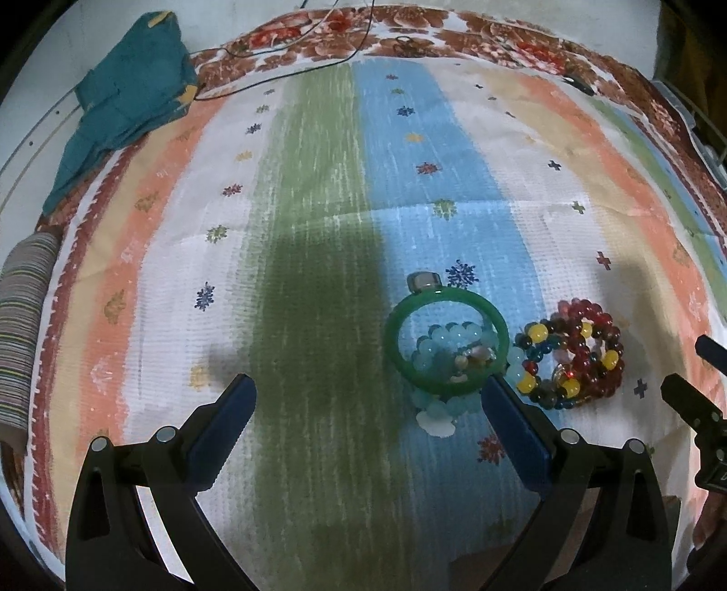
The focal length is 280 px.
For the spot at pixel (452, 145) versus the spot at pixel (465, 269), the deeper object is the spot at pixel (452, 145).
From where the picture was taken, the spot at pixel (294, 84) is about 33.6 centimeters away.
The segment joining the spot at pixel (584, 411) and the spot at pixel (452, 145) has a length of 26.6 centimeters.
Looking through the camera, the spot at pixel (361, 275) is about 19.0 centimeters away.
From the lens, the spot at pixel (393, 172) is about 23.1 centimeters away.
